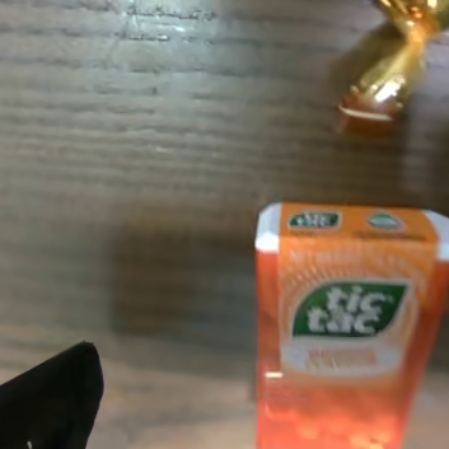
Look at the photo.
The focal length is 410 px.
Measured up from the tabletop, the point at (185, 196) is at 0 mm.
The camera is 80 mm above the tabletop.
